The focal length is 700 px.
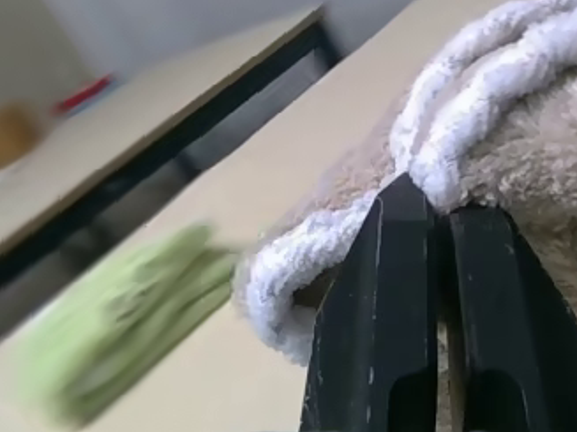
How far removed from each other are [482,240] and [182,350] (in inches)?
16.34

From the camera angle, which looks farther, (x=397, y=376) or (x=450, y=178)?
(x=450, y=178)

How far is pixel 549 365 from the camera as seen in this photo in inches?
3.15

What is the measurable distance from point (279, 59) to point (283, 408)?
1068mm

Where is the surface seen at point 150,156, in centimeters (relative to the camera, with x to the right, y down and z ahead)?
(-23.6, -10.6, 123.0)

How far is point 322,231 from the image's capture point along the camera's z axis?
117mm

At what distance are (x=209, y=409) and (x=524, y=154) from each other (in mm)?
338

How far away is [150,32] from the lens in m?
2.37

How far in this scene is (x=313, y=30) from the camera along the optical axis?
4.615ft

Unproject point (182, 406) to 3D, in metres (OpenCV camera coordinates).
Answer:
(-0.061, 0.112, 0.432)

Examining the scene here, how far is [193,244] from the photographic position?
0.54 metres

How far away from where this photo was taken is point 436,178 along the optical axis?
0.11m

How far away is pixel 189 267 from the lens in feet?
1.75

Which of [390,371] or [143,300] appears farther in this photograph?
[143,300]

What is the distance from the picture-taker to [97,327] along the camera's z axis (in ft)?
1.64

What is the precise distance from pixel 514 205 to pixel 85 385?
0.43 metres

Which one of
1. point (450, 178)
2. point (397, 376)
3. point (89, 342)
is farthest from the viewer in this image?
point (89, 342)

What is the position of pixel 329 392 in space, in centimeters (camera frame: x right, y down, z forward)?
(0.5, 2.0, 8.3)

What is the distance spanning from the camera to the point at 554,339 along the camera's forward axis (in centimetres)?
8.4

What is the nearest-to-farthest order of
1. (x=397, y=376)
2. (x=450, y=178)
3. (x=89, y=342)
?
1. (x=397, y=376)
2. (x=450, y=178)
3. (x=89, y=342)

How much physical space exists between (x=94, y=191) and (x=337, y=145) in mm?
626
